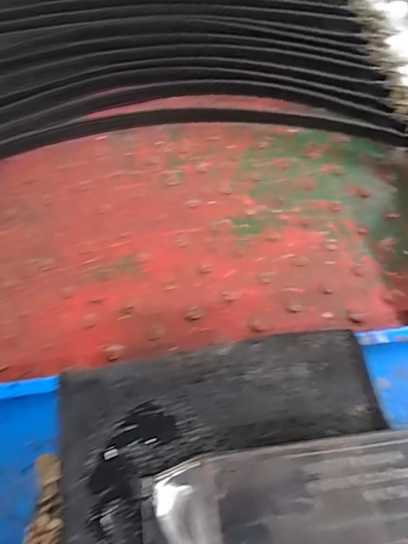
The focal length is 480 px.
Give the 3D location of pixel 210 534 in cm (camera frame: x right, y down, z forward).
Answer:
(0.2, 10.2, 19.3)

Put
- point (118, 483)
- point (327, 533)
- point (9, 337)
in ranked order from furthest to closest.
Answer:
point (9, 337), point (118, 483), point (327, 533)

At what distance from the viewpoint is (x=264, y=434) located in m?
0.23

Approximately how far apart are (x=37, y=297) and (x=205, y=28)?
1.117 ft

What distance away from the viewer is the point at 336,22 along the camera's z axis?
510 mm

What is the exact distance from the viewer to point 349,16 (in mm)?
509

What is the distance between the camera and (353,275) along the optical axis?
0.37 m

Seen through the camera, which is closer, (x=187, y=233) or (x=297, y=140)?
(x=187, y=233)

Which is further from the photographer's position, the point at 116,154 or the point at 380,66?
the point at 380,66

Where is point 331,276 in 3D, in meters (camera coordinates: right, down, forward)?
(0.097, 0.003, 0.367)

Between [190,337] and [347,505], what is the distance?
158 millimetres

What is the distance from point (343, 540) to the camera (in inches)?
7.67

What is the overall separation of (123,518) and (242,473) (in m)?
0.06

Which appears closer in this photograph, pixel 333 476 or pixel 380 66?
pixel 333 476

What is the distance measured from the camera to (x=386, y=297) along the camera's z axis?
36.1 centimetres

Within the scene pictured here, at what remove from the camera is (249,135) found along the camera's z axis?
1.431ft

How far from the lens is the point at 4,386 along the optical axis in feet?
0.95

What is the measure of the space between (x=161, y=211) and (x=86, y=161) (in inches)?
3.35

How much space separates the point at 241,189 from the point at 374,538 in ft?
0.90

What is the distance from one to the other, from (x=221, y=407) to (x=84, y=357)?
0.13 metres

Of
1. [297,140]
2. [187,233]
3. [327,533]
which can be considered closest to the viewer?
[327,533]

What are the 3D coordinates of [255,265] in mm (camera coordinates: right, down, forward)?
(39, -5, 369)

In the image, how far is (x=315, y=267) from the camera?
37.0 centimetres
